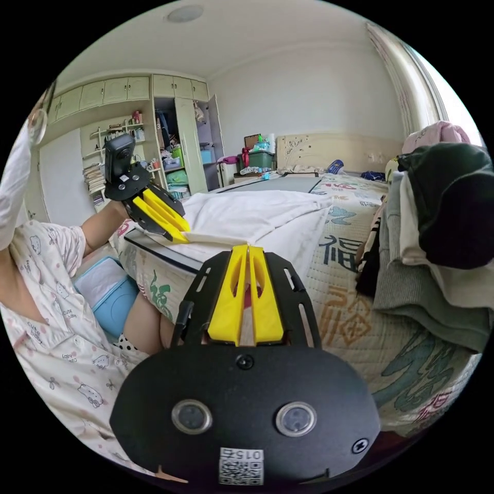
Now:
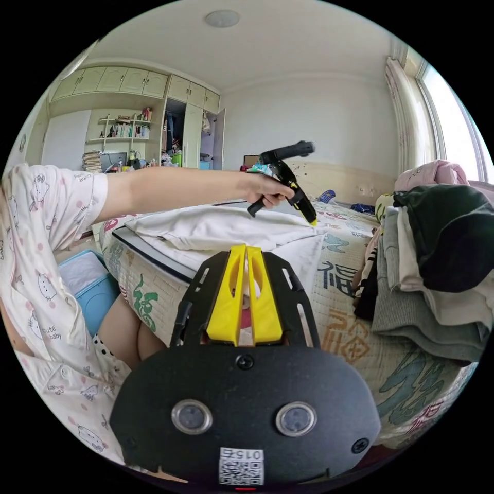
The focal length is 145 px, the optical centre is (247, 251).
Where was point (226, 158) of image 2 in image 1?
[226, 142]
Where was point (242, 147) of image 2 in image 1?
[240, 129]
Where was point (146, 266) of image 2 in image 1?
[157, 262]
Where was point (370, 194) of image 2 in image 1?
[379, 160]
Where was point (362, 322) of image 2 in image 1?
[364, 299]
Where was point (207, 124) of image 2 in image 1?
[200, 113]
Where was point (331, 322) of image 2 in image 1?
[329, 300]
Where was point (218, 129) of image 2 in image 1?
[213, 116]
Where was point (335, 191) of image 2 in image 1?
[343, 161]
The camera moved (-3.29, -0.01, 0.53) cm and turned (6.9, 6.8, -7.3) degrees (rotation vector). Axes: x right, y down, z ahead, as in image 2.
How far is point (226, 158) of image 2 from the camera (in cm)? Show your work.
Same point in image 1: (226, 142)
Lens distortion: too large to triangulate
Estimated depth ≈ 283.6 cm
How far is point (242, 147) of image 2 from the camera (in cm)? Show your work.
Same point in image 1: (240, 129)
Lens distortion: too large to triangulate
Estimated depth ≈ 259.4 cm
